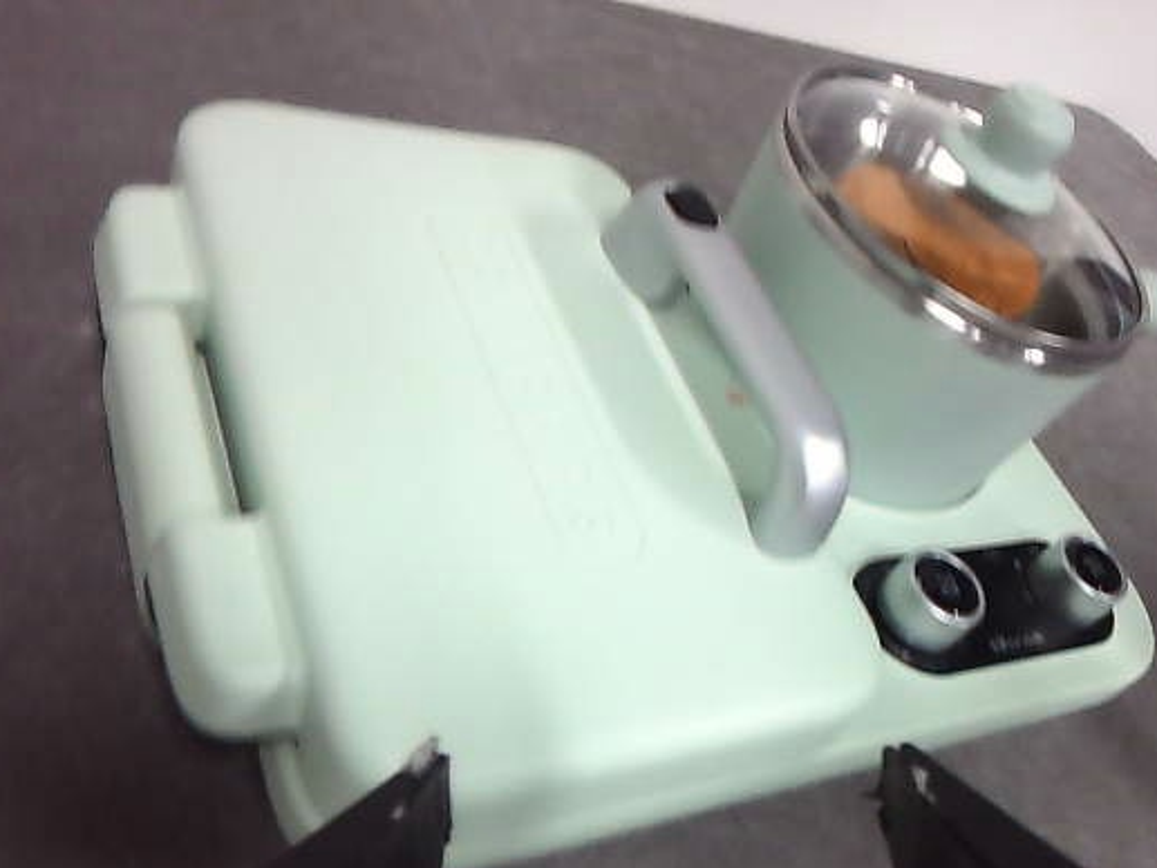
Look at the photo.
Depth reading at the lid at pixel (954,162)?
36.4 cm

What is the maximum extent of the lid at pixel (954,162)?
15.0 cm

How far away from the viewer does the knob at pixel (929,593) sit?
34.9 cm

